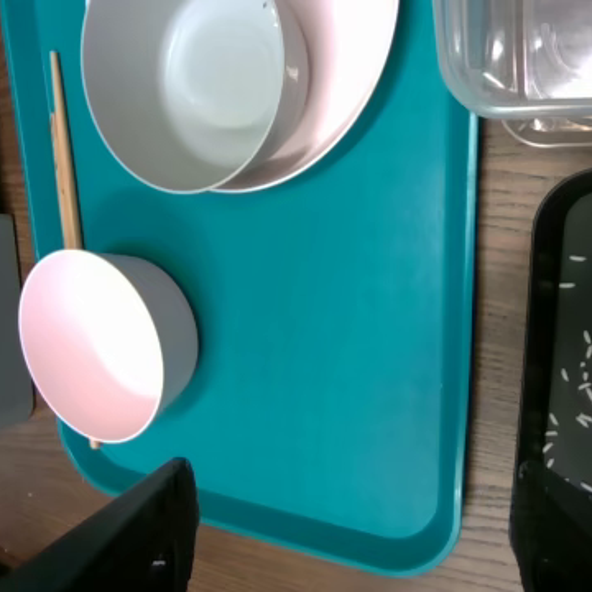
1. From the fingertips, how far forward (along the gripper axis) is the bowl at pixel <194, 63>? Reply in plain English.
Approx. 0.249 m.
2. Is the gripper currently to the right of the bowl at pixel <194, 63>, so that it must move left?
yes
3. Vertically, in the gripper's view, how far is the bowl at pixel <194, 63> from the jaws' center line? Reply in plain English.
Just 0.065 m up.
